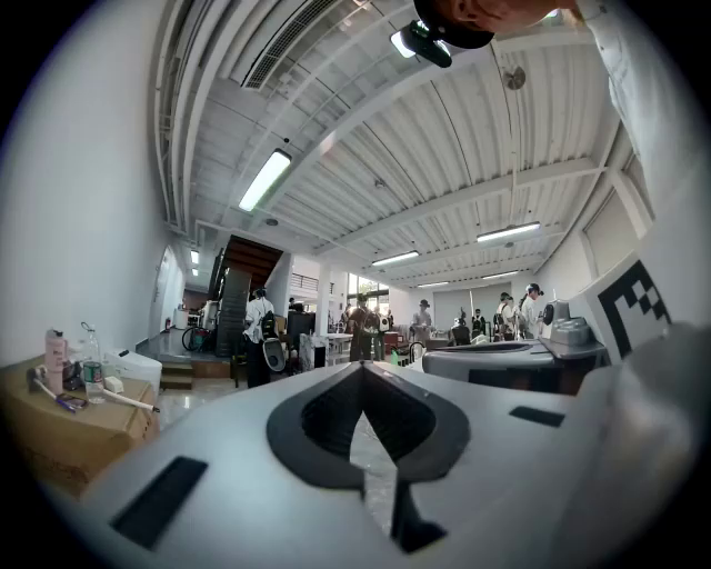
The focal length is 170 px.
(1) What is the Euclidean distance between pixel (258,328) and pixel (428,170)? Give it in cm.
Solution: 299 centimetres.
(2) How far does the camera sit from pixel (269,319)? Give it in cm.
Solution: 215 centimetres.
(3) Which is closest to the camera between pixel (211,248) and pixel (361,162)?
Solution: Pixel (361,162).
(4) What is the depth value of pixel (258,328)? Give it in cm.
Solution: 206 centimetres.
